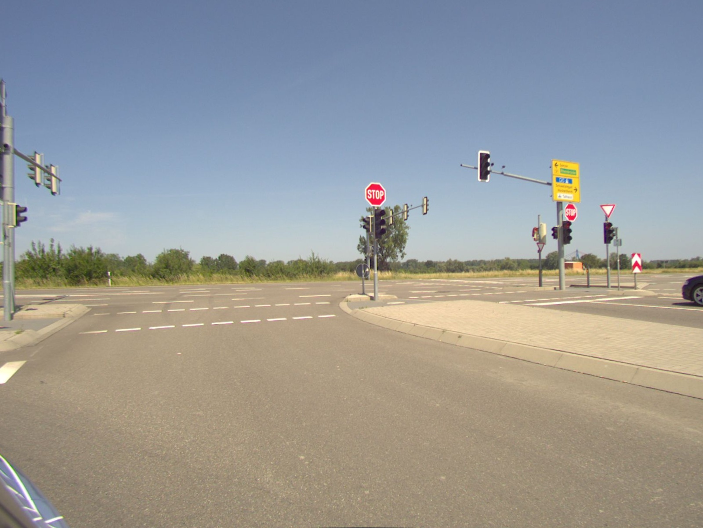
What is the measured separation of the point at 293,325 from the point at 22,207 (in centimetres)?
885

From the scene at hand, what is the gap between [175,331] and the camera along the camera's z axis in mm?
9733

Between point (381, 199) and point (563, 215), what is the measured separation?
9984mm

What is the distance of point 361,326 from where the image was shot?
10.00 metres

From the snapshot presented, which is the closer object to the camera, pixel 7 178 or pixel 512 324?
pixel 512 324

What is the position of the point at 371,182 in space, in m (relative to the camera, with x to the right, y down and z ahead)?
(0.78, -3.09, 17.09)

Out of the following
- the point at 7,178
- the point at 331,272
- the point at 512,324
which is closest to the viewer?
the point at 512,324

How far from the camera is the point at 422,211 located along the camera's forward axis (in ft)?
110

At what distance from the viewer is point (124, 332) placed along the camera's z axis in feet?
32.4

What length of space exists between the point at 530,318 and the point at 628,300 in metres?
7.44

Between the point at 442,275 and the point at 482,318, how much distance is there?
3823cm

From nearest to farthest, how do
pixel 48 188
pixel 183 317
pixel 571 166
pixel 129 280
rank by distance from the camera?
pixel 183 317 → pixel 48 188 → pixel 571 166 → pixel 129 280

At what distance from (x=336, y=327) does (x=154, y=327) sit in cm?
447

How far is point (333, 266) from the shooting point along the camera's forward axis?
43.1 m

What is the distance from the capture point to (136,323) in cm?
1163

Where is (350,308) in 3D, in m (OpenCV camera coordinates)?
(-0.01, 1.40, 14.16)

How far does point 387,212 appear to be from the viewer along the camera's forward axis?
127 feet

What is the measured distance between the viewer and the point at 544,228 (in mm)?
23623

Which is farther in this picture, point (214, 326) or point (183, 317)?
point (183, 317)

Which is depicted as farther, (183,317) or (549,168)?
(549,168)

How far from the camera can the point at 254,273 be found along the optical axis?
133ft

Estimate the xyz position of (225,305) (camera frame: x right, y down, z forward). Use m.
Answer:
(-4.66, 1.48, 16.39)

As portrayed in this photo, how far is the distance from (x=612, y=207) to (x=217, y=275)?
31060 mm
